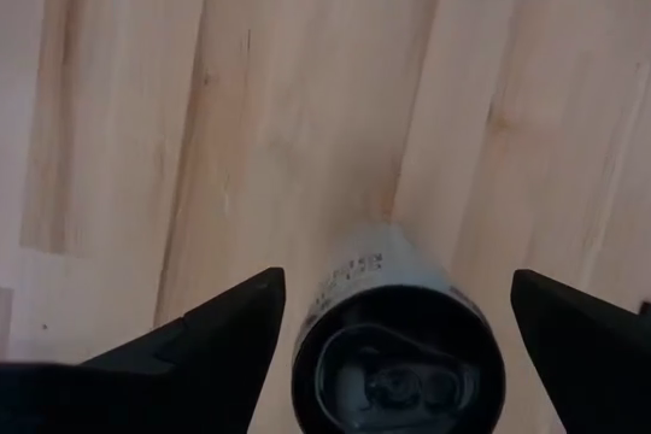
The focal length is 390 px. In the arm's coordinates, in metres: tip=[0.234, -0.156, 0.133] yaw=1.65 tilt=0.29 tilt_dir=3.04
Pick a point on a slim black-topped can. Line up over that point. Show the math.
Slim black-topped can: pixel (397, 369)
Spot straight below the gripper: (402, 288)
Gap right in the picture ≈ -0.003 m
Gap up in the picture ≈ -0.017 m
Picture right, in the arm's axes = (cos(yaw), sin(yaw)) = (cos(1.65), sin(1.65)) = (-0.079, 0.997)
Picture up, in the arm's axes = (-sin(yaw), cos(yaw)) = (-0.997, -0.079)
Move = gap right × picture right + gap up × picture up = -0.003 × (-0.079, 0.997) + (-0.017) × (-0.997, -0.079) = (0.017, -0.002) m
Target = tip + move = (0.234, -0.156) + (0.017, -0.002) = (0.251, -0.158) m
Length of the move = √(0.017² + (-0.002)²) = 0.017 m
Lined up before the move (within 0.02 m)? 0.017 < 0.02, so yes
